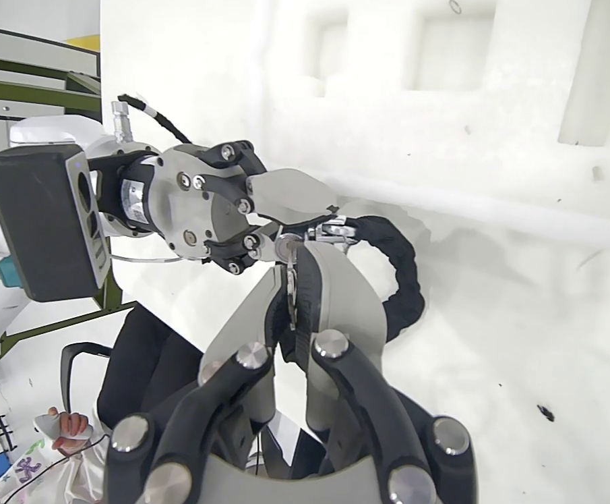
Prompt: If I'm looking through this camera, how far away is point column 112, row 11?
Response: 44.4 centimeters

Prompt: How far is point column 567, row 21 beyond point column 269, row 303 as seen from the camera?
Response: 5.6 centimeters

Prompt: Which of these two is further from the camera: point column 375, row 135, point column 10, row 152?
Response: point column 375, row 135

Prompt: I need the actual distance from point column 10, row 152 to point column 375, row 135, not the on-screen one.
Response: 20.5 centimeters

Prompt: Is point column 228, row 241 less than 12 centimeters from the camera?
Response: no

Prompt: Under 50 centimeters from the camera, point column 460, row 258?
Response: yes

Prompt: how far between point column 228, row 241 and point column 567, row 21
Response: 22.8 centimeters

